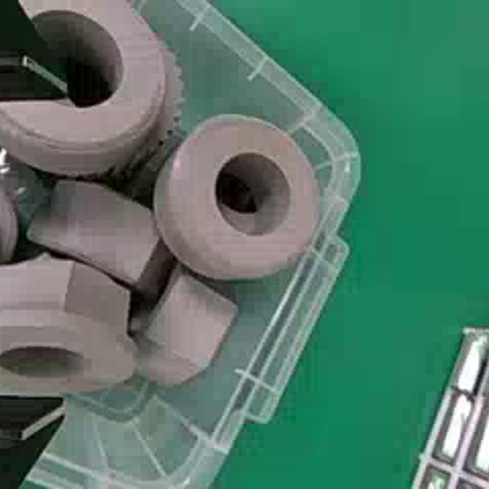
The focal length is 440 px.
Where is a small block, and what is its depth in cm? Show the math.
Pixel: (184, 327)
Edges: (149, 375), (208, 288)
Apparent size = sqrt((208 - 149)**2 + (375 - 288)**2) = 105 px
Physical size ~ 7.8 cm
Depth = focal length * physical size / apparent size = 440 * 7.8 / 105 = 32.7 cm
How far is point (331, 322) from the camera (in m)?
0.468
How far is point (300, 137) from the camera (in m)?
0.328
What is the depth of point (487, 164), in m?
0.602
